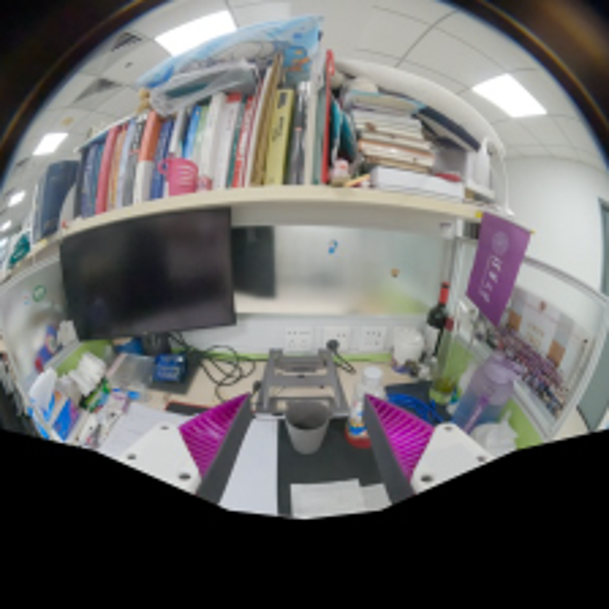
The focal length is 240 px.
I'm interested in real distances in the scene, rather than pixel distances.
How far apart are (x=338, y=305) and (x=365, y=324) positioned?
0.328 ft

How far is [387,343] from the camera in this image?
0.72 metres

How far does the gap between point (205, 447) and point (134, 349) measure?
74.1 cm

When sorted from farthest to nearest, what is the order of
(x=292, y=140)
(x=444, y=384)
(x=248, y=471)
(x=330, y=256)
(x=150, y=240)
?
(x=330, y=256) → (x=444, y=384) → (x=150, y=240) → (x=292, y=140) → (x=248, y=471)

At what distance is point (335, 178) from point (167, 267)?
0.45 m

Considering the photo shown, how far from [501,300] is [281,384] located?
526mm

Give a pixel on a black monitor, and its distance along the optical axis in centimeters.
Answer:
[150,267], 50.9 centimeters

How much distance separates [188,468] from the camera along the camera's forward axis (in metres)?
0.06

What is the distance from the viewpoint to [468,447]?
65 millimetres

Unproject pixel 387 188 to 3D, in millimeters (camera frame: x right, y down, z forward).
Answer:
(154, -216, 394)

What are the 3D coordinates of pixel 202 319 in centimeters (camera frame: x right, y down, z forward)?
(-28.2, 4.4, 60.6)

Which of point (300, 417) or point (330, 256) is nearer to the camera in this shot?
point (300, 417)

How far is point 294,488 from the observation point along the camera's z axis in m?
0.34

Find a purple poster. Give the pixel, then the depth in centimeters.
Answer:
[496,265], 30.8 centimeters

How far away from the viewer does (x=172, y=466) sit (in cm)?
6.1

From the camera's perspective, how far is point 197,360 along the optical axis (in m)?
0.70

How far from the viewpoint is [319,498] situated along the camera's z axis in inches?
12.27

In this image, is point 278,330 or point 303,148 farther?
point 278,330

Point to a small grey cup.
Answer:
[303,430]

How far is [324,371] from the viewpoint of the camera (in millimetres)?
686
